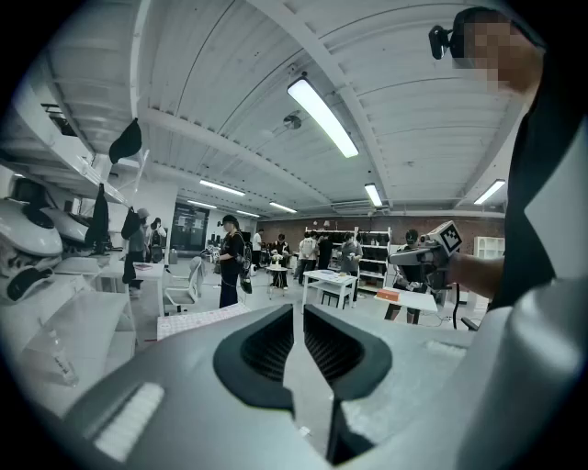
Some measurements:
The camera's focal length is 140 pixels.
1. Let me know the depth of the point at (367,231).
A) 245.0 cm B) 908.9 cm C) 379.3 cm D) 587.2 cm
C
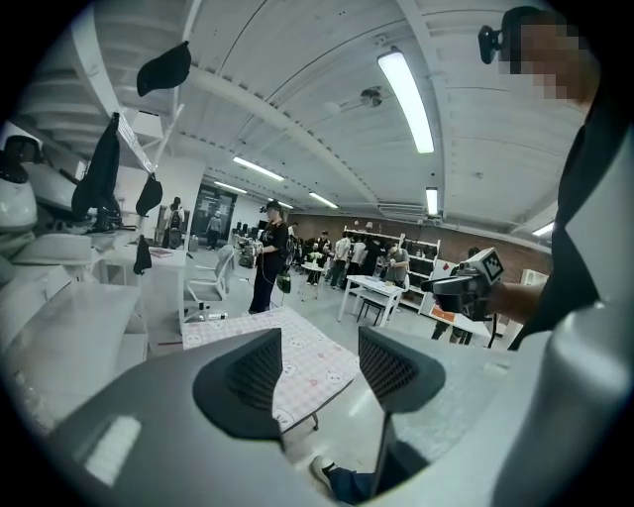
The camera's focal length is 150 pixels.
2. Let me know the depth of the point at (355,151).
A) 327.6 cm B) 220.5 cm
B
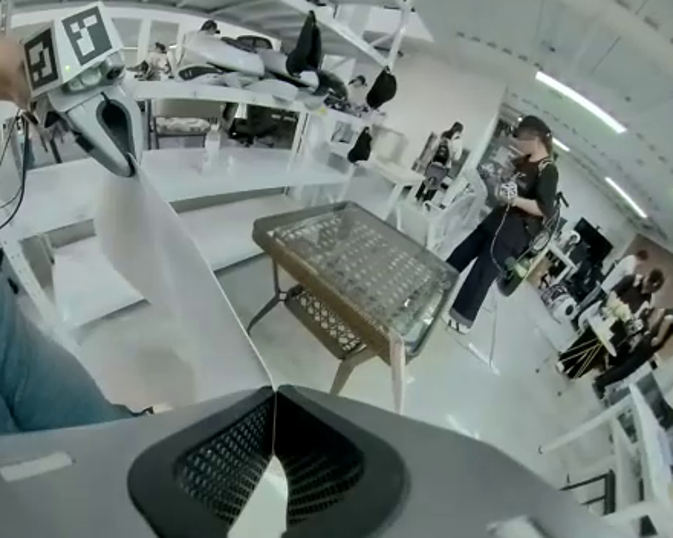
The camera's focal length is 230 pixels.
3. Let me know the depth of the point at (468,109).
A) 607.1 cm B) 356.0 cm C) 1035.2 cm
B
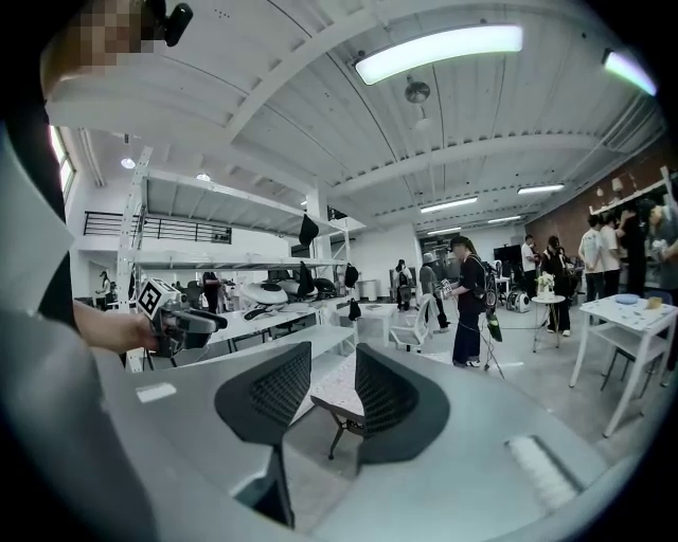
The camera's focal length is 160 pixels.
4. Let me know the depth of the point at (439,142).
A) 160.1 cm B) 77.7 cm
A
